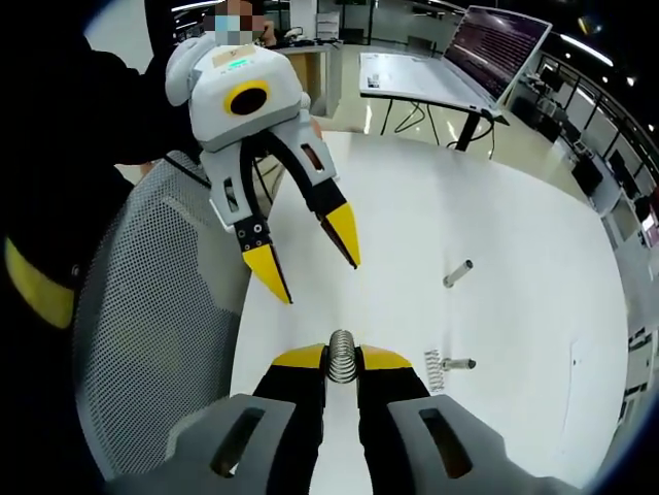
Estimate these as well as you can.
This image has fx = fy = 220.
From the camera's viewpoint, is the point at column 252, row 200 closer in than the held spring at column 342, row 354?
No.
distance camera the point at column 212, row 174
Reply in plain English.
Seen from the camera, the point at column 212, row 174 lies at a depth of 133 mm.
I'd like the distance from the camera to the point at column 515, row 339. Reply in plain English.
The point at column 515, row 339 sits 222 mm from the camera.
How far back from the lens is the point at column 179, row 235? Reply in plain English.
In this image, the depth of the point at column 179, row 235 is roughly 189 mm.
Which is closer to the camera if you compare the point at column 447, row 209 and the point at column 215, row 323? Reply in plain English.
Comparing the point at column 447, row 209 with the point at column 215, row 323, the nearer to the camera is the point at column 215, row 323.
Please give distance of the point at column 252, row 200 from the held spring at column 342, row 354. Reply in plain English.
The Euclidean distance from the point at column 252, row 200 to the held spring at column 342, row 354 measures 120 mm.
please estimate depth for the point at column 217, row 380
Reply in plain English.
The camera depth at the point at column 217, row 380 is 215 mm.
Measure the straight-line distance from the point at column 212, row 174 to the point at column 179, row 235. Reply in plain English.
Taking depth into account, the point at column 212, row 174 and the point at column 179, row 235 are 104 mm apart.
